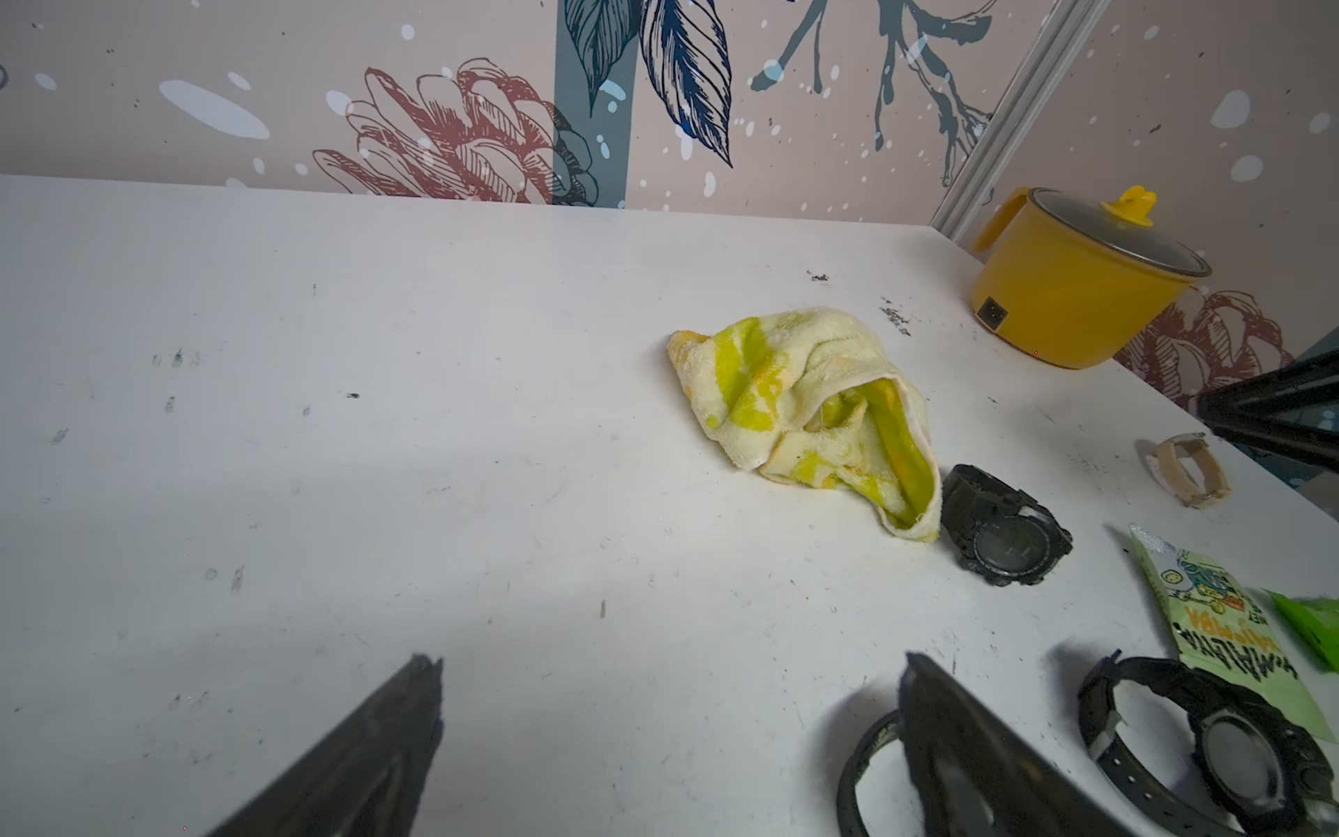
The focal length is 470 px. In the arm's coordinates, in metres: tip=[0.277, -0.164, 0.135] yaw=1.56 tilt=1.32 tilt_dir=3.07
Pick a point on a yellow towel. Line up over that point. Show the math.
Yellow towel: at (802, 399)
Spot straight below the gripper: (591, 813)
Gap right in the image ~ 0.113 m
Gap up in the image ~ 0.202 m
Image right, in the arm's axes = (cos(yaw), sin(yaw)) = (cos(1.56), sin(1.56)) = (0.011, 1.000)
Image up, in the arm's axes = (-sin(yaw), cos(yaw)) = (-1.000, 0.011)
Move = gap right * image right + gap up * image up = 0.113 * (0.011, 1.000) + 0.202 * (-1.000, 0.011) = (-0.201, 0.115) m
Goal = tip + move = (0.277, -0.164) + (-0.201, 0.115) = (0.076, -0.049) m
Length of the move = sqrt((-0.201)**2 + 0.115**2) = 0.232 m
Lined up before the move (within 0.02 m)? 0.232 >= 0.02, so no
